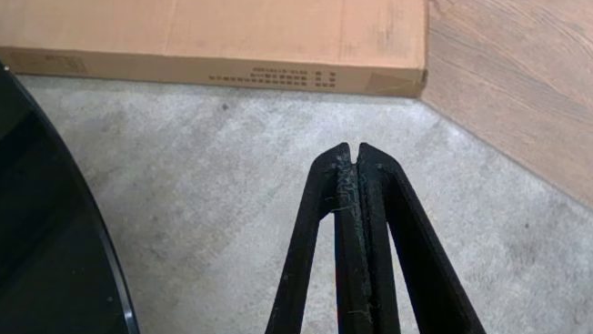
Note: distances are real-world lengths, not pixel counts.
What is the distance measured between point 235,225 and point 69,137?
282mm

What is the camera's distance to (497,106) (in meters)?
0.890

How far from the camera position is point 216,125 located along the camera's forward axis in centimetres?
88.6

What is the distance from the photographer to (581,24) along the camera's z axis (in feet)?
3.135

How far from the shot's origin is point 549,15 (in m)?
0.966

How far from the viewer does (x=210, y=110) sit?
0.898 m

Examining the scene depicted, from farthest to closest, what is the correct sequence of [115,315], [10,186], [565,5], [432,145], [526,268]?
[565,5], [432,145], [526,268], [10,186], [115,315]

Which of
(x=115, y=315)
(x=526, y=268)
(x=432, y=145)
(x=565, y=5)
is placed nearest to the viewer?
(x=115, y=315)

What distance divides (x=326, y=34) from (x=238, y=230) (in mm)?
309

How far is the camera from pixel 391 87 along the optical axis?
2.883ft

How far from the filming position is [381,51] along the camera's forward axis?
85.3 centimetres

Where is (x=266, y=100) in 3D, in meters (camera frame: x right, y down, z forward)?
(-0.045, -0.098, 0.905)

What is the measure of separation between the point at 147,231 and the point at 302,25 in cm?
36.8

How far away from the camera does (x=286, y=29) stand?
87.4 centimetres

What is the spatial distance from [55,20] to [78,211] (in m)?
0.628

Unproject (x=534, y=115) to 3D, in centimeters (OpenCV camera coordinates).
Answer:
(35.4, -7.6, 88.1)

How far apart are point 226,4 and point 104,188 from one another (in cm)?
32.4

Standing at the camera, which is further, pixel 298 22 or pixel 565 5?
pixel 565 5

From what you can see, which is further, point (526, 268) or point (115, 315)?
point (526, 268)

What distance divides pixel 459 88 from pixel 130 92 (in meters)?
0.501

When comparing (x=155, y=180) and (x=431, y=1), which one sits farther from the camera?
(x=431, y=1)

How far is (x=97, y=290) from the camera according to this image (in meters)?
0.331

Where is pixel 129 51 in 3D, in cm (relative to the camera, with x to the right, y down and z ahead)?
(-23.7, -16.3, 86.1)
